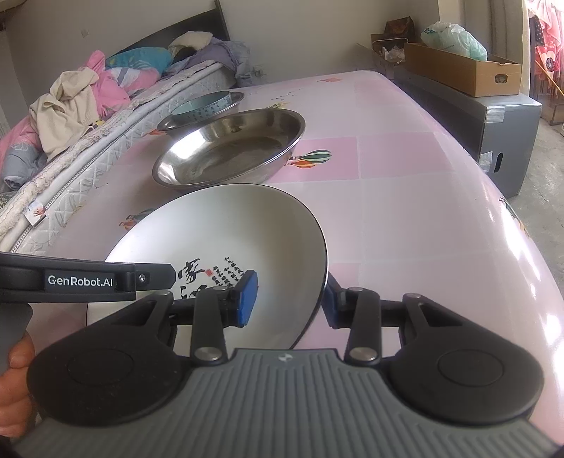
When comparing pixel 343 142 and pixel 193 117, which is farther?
pixel 193 117

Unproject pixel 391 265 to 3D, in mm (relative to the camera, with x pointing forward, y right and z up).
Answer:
(173, 74, -36)

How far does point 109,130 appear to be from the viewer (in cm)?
70.6

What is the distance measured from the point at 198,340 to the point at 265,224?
12.6 cm

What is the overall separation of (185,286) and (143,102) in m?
0.99

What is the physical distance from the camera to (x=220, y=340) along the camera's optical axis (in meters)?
0.06

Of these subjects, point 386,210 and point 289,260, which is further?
point 386,210

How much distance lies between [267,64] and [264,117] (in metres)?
1.75

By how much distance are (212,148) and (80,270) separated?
0.948 feet

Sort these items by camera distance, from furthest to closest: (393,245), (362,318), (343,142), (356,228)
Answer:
(343,142)
(356,228)
(393,245)
(362,318)

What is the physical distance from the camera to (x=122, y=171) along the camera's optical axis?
41.9 cm

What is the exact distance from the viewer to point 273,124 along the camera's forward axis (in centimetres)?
34.8

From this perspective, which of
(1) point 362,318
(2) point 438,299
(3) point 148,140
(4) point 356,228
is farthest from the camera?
(3) point 148,140

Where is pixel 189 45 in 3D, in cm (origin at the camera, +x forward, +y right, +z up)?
(153.0, -69.1, 122.1)

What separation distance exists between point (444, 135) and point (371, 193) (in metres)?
0.16

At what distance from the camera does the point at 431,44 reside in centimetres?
74.4

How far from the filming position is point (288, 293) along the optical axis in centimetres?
14.5

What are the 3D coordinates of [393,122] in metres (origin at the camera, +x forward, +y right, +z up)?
(0.337, 0.154, 0.130)

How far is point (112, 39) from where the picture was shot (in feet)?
5.33

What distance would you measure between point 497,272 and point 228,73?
6.129 ft

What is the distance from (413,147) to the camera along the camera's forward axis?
0.28m

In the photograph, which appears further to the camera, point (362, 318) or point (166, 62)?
point (166, 62)

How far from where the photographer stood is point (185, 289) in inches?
6.79
